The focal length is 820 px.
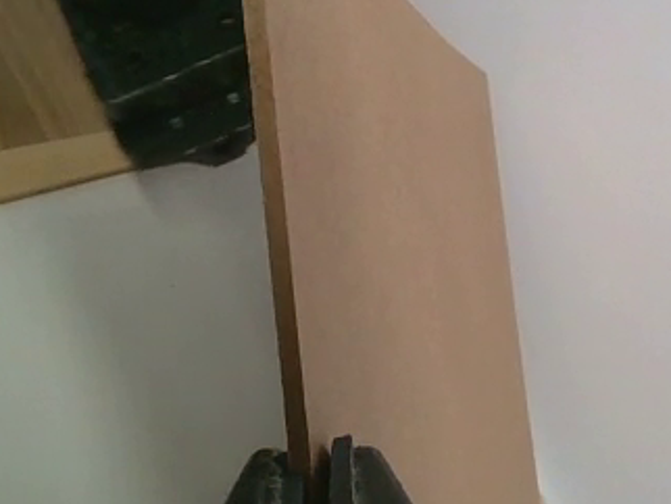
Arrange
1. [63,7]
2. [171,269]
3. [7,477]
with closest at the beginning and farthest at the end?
[63,7]
[7,477]
[171,269]

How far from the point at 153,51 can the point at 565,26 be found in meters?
0.27

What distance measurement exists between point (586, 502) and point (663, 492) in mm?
53

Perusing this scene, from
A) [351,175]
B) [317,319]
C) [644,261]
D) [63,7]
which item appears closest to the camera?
[317,319]

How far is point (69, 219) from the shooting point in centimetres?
35.2

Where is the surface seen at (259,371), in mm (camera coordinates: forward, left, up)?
(406, 38, -59)

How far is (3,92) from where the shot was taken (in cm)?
34.9

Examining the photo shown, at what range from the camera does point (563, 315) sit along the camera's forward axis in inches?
20.16

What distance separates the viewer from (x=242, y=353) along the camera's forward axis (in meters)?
0.40

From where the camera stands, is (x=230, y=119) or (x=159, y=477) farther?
(x=159, y=477)

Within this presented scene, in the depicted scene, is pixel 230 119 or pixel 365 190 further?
pixel 230 119

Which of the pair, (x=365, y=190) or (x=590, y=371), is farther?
(x=590, y=371)

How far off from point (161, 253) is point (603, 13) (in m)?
0.26

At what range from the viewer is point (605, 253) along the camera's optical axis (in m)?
0.48

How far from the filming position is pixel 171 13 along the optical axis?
0.851ft

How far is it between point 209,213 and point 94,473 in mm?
146

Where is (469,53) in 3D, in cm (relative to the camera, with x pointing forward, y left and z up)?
(48.2, -8.0, 11.8)

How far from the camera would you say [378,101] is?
147 millimetres

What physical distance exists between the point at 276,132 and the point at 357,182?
0.104 feet

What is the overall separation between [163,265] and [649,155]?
268 mm

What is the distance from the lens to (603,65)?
44.4 cm

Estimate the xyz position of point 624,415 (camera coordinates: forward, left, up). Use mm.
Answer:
(516, -179, -101)

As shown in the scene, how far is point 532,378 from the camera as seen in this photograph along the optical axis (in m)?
0.54
